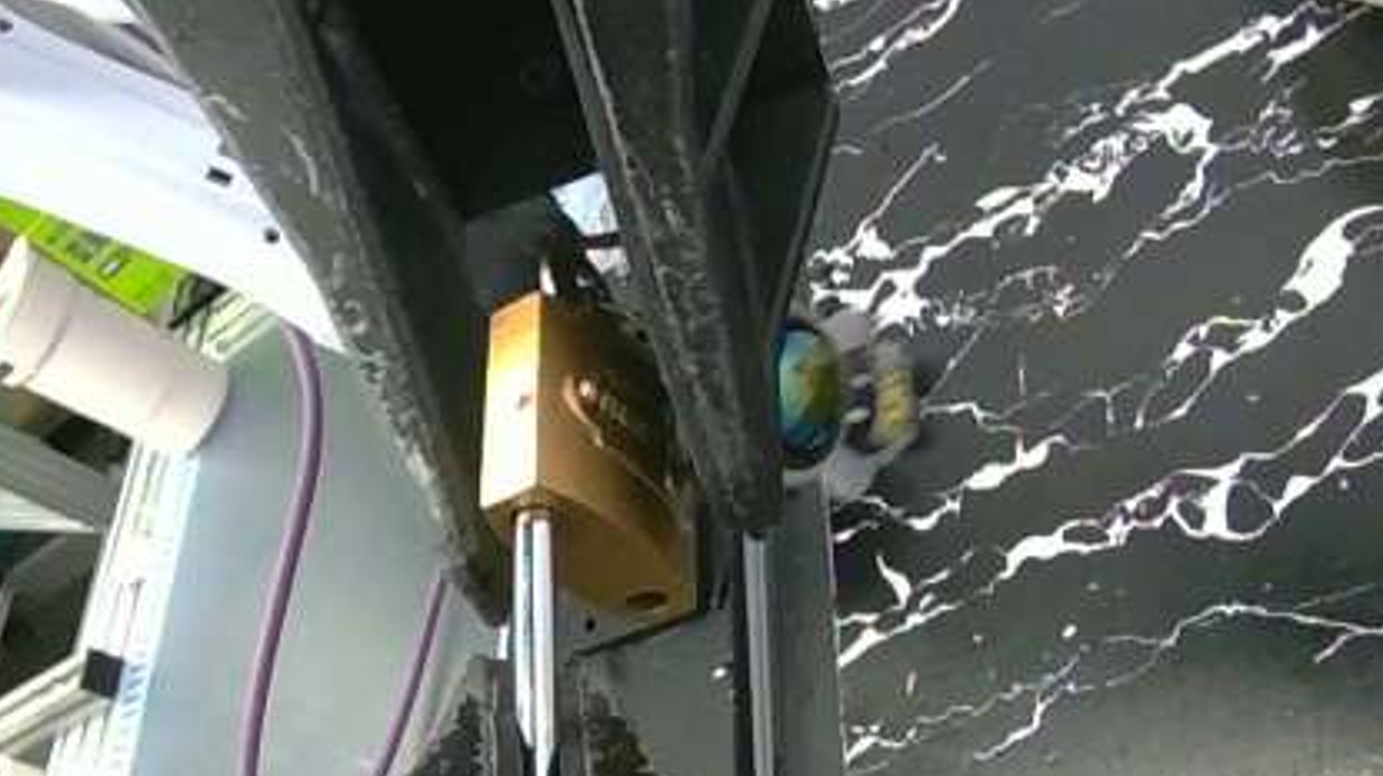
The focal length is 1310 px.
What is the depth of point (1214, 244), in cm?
40.6
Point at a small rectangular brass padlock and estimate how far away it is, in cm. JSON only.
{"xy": [588, 461], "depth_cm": 13.7}
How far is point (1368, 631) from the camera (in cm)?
32.8
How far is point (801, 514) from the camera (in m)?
0.487
